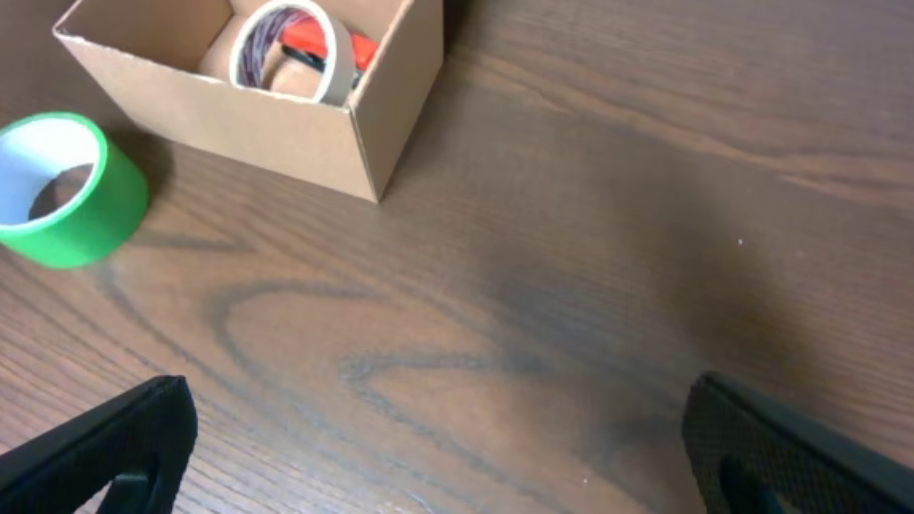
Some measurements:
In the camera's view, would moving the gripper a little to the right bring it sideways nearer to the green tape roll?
no
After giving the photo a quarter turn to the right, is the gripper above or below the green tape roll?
below
